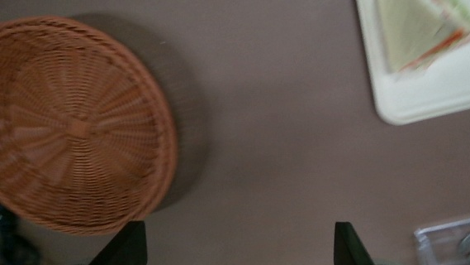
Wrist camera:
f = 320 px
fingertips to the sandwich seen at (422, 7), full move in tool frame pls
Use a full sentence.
In the end effector's own frame, reaching the sandwich seen at (422, 7) takes a move of 169 mm right, 140 mm up and 179 mm forward.

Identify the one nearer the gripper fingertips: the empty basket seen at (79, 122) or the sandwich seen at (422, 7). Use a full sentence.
If you compare the empty basket seen at (79, 122) and the sandwich seen at (422, 7), the one nearest the gripper jaws is the sandwich.

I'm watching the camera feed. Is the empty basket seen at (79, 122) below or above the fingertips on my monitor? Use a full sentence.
In the picture, the empty basket seen at (79, 122) is above the fingertips.

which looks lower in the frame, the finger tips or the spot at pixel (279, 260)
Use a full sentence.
The spot at pixel (279, 260) is lower in the frame.

